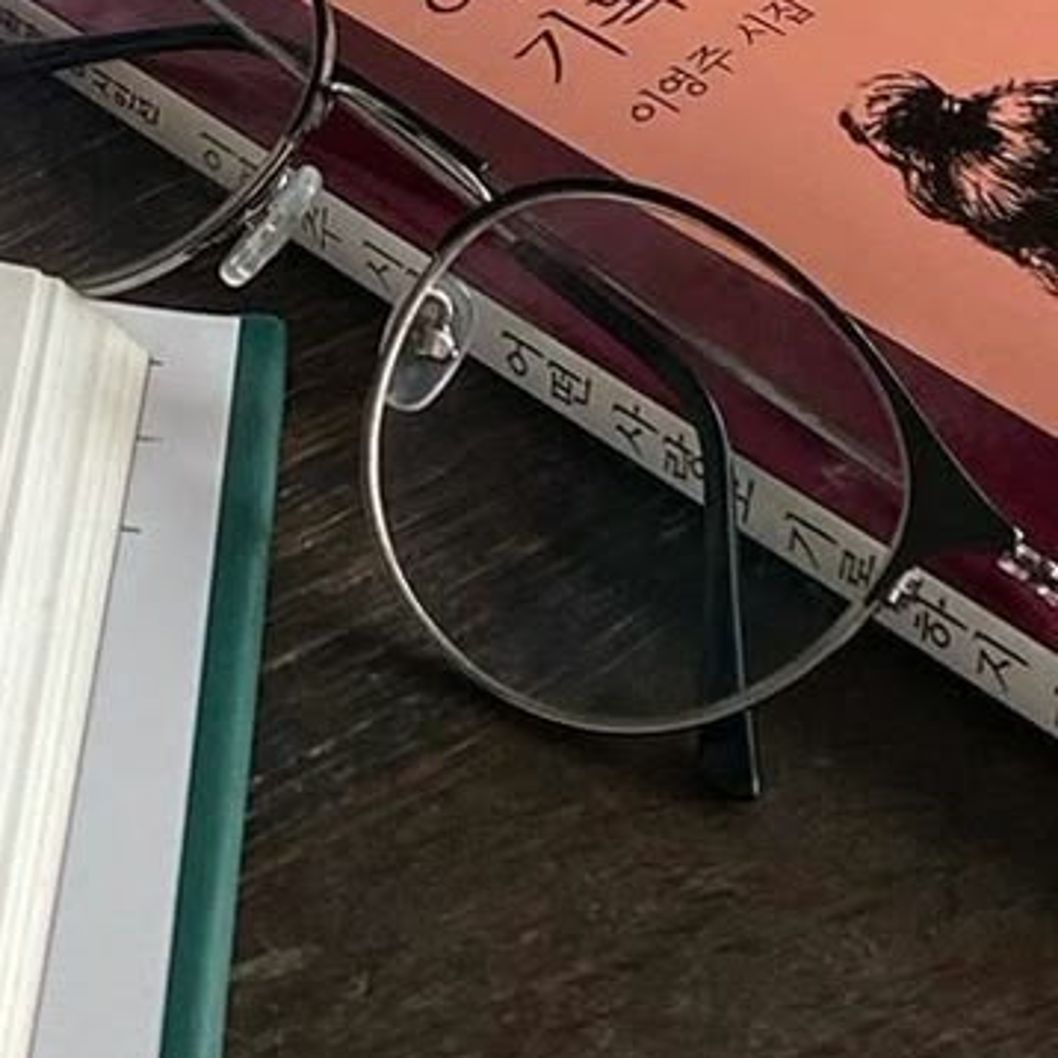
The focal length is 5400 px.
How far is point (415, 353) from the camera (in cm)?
55.8
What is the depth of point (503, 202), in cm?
55.0
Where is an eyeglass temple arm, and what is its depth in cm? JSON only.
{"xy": [565, 279], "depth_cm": 55.3}
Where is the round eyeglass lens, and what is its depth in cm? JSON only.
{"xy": [630, 462], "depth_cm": 55.0}
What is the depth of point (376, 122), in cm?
57.6
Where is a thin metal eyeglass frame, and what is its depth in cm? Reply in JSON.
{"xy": [486, 214], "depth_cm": 55.1}
